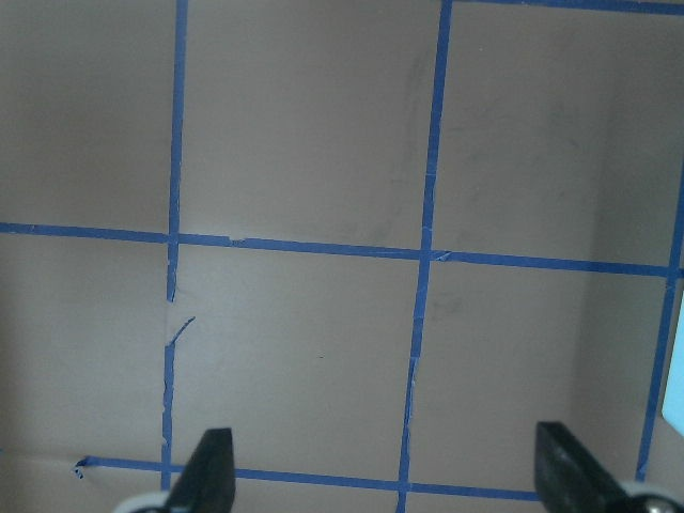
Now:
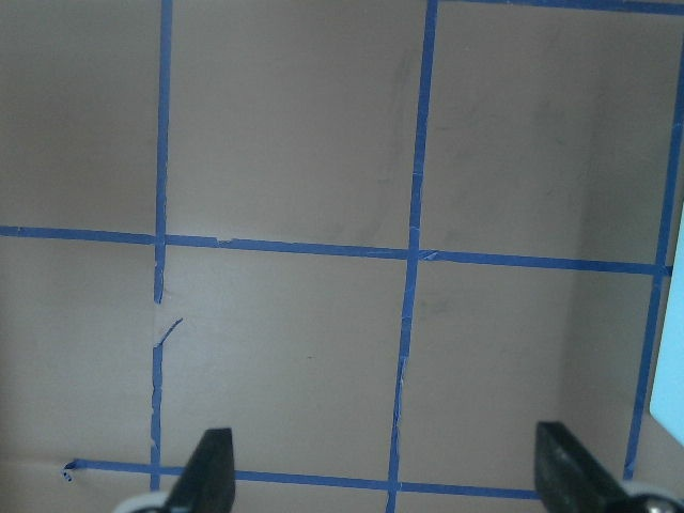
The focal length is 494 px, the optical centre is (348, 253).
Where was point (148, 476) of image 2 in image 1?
[158, 474]
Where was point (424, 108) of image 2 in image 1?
[438, 109]
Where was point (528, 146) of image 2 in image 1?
[542, 148]
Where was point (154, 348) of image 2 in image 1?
[166, 347]
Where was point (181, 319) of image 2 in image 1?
[193, 317]
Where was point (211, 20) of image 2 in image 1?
[225, 20]
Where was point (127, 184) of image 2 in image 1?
[141, 183]
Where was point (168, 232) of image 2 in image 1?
[181, 231]
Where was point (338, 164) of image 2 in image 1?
[351, 164]
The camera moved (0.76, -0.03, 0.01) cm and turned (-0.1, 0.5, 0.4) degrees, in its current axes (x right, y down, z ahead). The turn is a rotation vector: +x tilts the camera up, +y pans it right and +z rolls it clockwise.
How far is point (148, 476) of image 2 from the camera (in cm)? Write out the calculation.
Match in image 1: (158, 474)
Lens distortion: small
Without the rotation = (158, 474) rotated by (0.1, -0.5, -0.4) degrees = (155, 475)
Shift in x = 155 - 148 = 7 px, too small to triangulate
Depth ≈ 51.7 cm
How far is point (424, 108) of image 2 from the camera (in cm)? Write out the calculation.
Match in image 1: (438, 109)
Lens distortion: small
Without the rotation = (438, 109) rotated by (0.1, -0.5, -0.4) degrees = (433, 108)
Shift in x = 433 - 424 = 9 px, too small to triangulate
Depth ≈ 46.4 cm
